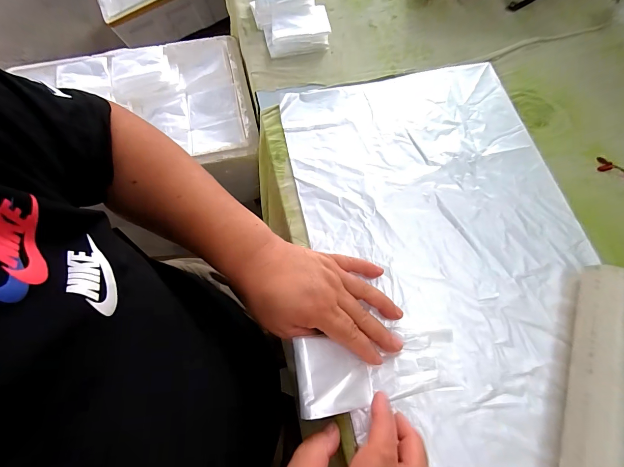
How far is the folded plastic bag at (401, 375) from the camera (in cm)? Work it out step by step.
Edge pixels: (294, 357), (452, 342)
Physical span ≈ 15.0 cm
Span in the image = √((452 - 294)² + (357 - 342)²) = 159 px
Focal length ≈ 310 px
Distance from the camera = focal length · physical span / span in the image = 310 · 15.0 / 159 = 29.2 cm
